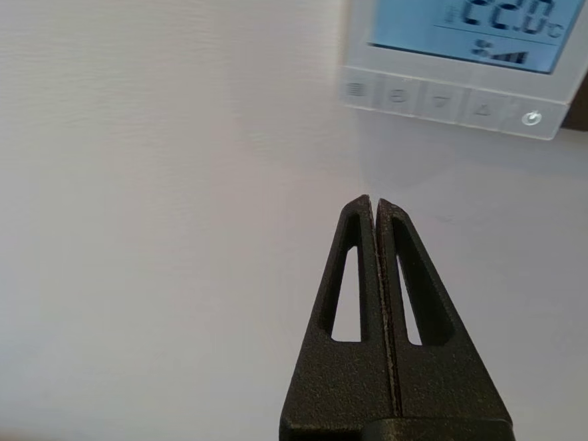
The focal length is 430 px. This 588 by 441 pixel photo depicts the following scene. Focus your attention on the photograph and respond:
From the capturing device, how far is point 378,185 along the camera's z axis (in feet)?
0.693

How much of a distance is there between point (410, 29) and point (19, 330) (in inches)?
15.20

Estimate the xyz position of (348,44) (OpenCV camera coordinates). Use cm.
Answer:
(2.0, -6.2, 15.3)

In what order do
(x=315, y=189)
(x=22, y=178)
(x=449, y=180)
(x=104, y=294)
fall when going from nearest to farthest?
1. (x=449, y=180)
2. (x=315, y=189)
3. (x=22, y=178)
4. (x=104, y=294)

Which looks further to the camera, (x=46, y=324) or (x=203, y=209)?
(x=46, y=324)

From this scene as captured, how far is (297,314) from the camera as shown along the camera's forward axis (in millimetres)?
296

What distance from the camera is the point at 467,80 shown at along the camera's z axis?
0.150 m

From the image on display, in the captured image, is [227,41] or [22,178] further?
[22,178]

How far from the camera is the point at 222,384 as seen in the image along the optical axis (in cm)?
38.2

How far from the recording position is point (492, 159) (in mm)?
186

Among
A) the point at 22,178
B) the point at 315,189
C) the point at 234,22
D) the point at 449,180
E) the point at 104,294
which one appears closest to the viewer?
the point at 234,22

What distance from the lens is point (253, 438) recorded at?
451 mm

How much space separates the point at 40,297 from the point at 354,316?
0.765ft

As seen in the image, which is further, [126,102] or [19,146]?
[19,146]

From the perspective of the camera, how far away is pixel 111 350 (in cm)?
37.5

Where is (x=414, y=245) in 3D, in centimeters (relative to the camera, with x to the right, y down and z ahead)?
(3.0, 0.6, 10.7)

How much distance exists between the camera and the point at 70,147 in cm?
23.2

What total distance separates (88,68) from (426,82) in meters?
0.145

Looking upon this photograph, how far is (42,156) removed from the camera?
24.0cm

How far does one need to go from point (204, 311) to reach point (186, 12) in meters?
0.201

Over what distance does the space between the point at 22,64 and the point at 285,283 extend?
0.172 metres

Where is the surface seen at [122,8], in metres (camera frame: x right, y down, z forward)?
(-0.066, -0.083, 0.177)

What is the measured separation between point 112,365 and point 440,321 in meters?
0.373
